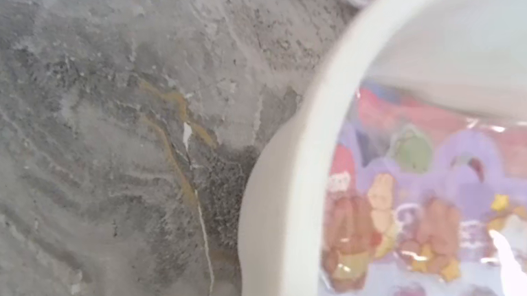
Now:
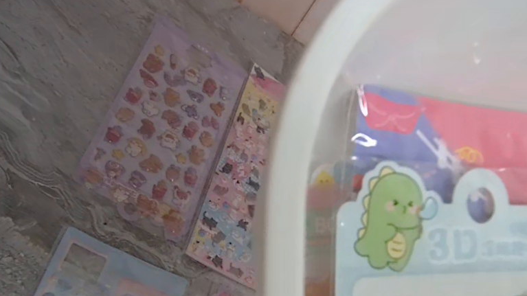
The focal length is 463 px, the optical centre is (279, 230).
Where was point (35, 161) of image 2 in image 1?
out of view
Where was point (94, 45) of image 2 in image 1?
out of view
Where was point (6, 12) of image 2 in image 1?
out of view
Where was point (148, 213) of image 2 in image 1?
out of view
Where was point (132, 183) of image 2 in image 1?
out of view
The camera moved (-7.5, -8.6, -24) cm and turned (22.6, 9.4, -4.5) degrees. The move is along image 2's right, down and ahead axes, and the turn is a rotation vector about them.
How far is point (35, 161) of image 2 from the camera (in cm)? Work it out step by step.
Match in image 1: out of view, so can't triangulate
Depth by eye ≈ 33.6 cm
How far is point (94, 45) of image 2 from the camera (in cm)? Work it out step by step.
Match in image 1: out of view, so can't triangulate
Depth by eye ≈ 39.6 cm
